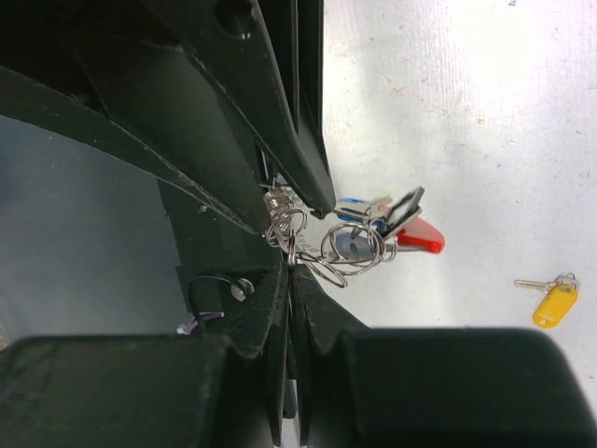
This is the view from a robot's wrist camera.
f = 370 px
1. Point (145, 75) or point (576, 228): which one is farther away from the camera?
Point (576, 228)
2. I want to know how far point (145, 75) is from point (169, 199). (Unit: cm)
35.7 centimetres
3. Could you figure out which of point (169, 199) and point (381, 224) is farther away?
Point (169, 199)
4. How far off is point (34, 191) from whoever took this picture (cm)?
50.2 centimetres
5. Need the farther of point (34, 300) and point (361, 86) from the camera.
Point (34, 300)
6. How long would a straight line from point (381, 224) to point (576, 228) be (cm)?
27.8 centimetres
